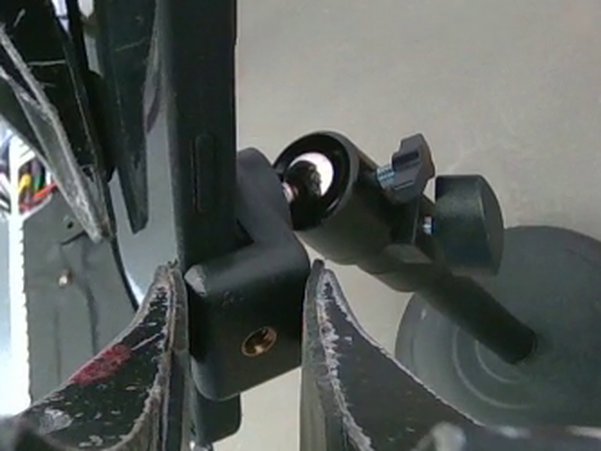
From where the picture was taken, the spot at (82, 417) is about 8 centimetres away.
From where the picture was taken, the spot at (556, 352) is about 29 centimetres away.
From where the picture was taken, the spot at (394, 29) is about 42 centimetres away.
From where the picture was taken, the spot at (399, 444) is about 7 centimetres away.
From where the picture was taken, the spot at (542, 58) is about 36 centimetres away.
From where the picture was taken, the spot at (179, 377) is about 10 centimetres away.
